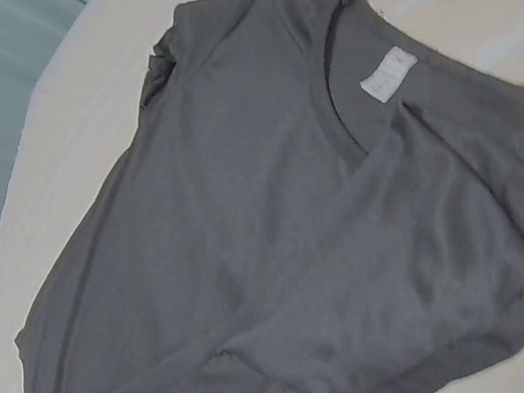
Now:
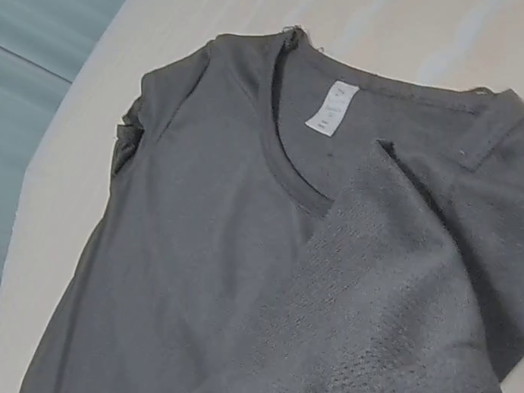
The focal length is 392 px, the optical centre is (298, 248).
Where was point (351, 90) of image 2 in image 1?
[409, 60]
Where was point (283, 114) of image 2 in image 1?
[335, 70]
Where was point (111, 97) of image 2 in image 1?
[130, 23]
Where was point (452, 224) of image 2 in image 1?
[499, 208]
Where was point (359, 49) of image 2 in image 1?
[419, 20]
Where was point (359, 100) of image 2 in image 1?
[417, 72]
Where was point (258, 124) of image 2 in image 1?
[309, 77]
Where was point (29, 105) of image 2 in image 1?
[41, 24]
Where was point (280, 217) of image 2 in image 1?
[329, 173]
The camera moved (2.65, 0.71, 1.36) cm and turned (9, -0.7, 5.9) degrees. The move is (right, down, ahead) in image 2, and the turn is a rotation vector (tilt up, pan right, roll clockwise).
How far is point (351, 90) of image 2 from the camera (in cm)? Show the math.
Match in image 1: (409, 60)
Lens distortion: too large to triangulate
Depth ≈ 20.2 cm
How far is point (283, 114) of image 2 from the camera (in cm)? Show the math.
Match in image 1: (335, 70)
Lens distortion: too large to triangulate
Depth ≈ 23.7 cm
